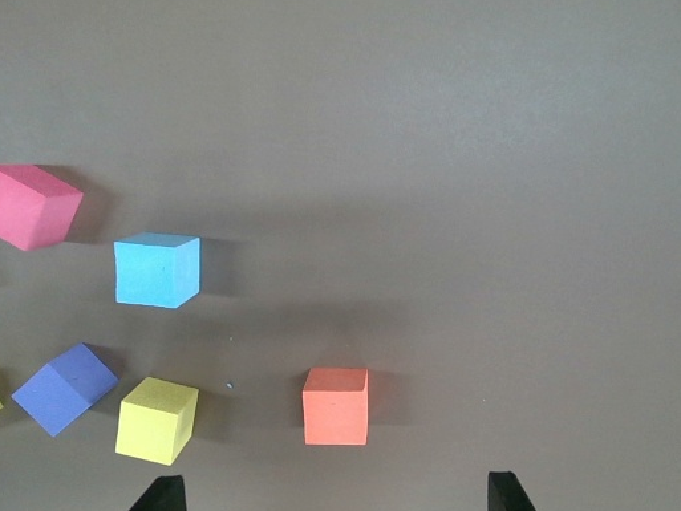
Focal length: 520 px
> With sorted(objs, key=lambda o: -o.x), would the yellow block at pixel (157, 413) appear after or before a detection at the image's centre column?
After
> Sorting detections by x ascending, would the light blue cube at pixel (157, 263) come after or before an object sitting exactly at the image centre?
Before
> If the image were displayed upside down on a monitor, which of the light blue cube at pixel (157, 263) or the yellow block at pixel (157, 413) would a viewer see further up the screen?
The yellow block
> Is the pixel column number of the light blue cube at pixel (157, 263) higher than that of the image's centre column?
No
